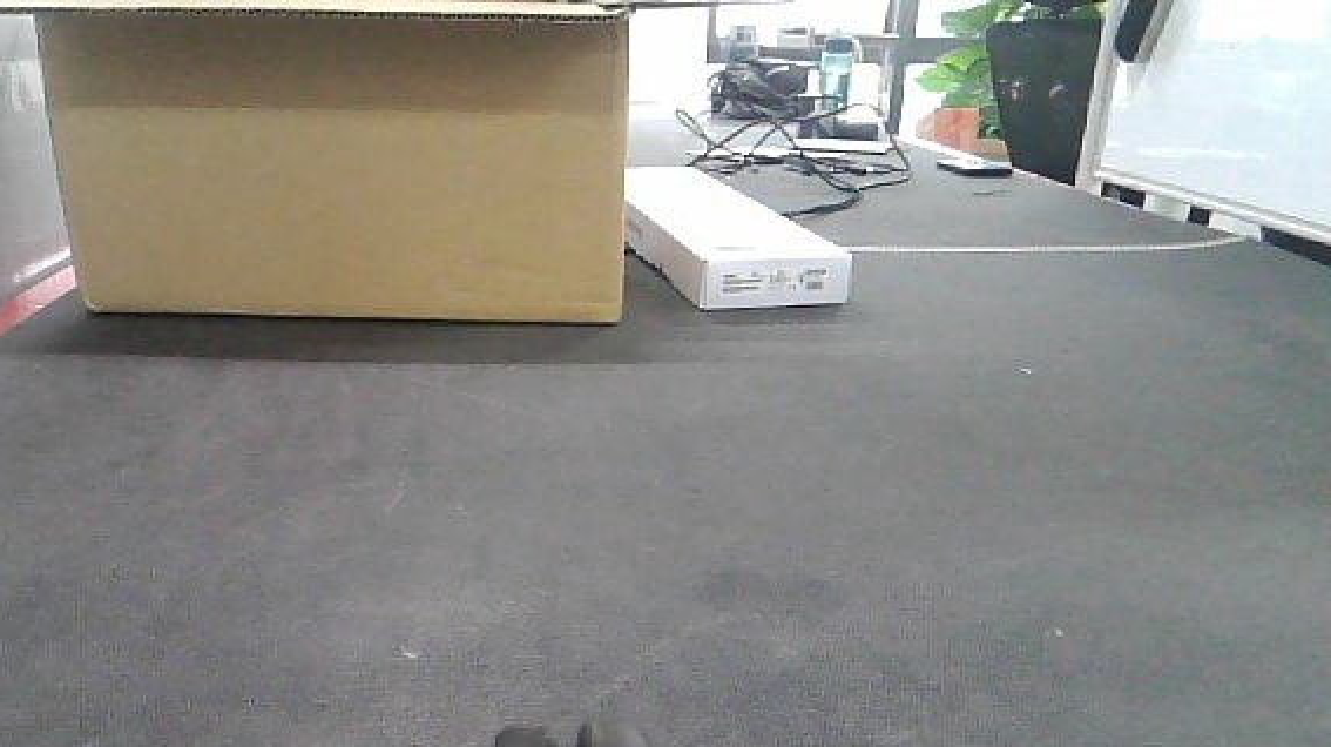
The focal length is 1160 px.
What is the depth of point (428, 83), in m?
0.893
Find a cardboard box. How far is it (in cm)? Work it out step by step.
Position in the image: (313, 158)
Edge pixels: (59, 160), (623, 160)
Apparent size = 623 − 59 = 564 px
True size ≈ 44.3 cm
Depth = focal length × true size ÷ apparent size = 1160 × 44.3 ÷ 564 = 91.1 cm
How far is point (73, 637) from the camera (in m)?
0.491
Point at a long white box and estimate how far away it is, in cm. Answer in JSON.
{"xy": [735, 257], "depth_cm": 102.4}
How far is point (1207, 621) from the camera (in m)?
0.515
